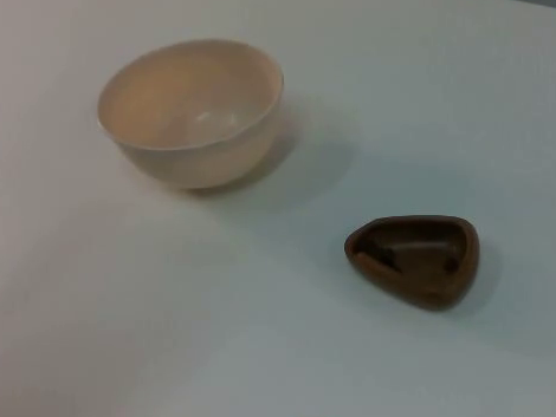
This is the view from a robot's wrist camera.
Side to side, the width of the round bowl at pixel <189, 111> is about 5.4 in.
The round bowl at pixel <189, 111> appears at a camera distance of 24.8 in.
